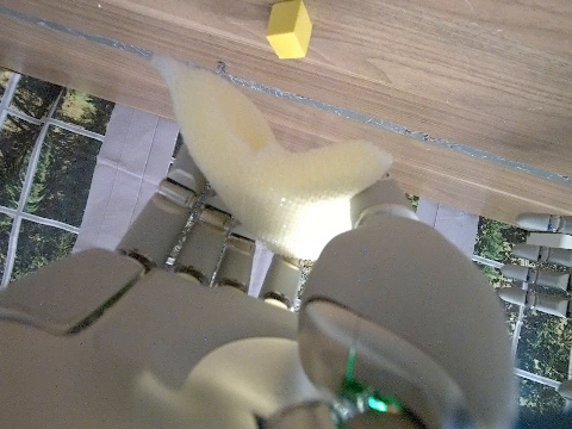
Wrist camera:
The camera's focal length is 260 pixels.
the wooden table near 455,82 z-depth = 9.5in
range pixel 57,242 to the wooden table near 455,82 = 28.8in
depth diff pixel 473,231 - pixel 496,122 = 13.5in
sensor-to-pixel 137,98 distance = 19.5in
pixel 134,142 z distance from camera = 22.3in
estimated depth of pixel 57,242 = 21.5in
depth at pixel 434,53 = 8.4in
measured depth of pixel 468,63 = 8.5in
